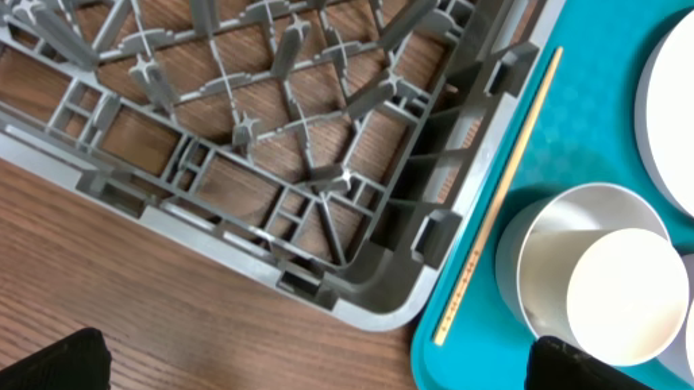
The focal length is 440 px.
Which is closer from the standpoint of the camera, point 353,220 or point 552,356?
point 552,356

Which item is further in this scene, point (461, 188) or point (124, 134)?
point (124, 134)

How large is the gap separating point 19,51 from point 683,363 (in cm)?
48.2

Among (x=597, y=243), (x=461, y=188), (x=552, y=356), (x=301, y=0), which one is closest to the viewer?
(x=552, y=356)

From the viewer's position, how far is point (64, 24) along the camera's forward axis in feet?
0.652

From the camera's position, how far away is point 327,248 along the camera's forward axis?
0.297 metres

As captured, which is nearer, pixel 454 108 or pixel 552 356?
pixel 552 356

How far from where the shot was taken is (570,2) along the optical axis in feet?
1.133

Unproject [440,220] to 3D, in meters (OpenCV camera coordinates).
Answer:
(0.048, 0.013, 0.228)

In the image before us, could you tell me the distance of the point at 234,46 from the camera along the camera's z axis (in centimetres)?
28.6

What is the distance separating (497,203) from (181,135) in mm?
226

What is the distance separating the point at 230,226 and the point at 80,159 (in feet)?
0.321

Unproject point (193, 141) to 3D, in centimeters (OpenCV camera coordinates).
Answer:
(-9.5, -3.3, 26.7)

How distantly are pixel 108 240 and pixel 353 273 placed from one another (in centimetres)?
15.8

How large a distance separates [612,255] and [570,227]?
8.6 centimetres

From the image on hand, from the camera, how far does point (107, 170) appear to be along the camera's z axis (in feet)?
0.750

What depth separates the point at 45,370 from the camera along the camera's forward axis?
7.0 centimetres

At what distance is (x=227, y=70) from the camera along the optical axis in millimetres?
286

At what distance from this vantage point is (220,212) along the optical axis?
0.274m

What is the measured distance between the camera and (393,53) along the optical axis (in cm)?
30.3

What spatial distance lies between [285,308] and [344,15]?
0.206 metres

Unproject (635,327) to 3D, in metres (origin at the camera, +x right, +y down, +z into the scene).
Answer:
(0.162, 0.075, 0.255)

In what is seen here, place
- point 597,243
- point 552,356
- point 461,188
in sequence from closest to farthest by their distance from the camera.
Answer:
point 552,356
point 461,188
point 597,243
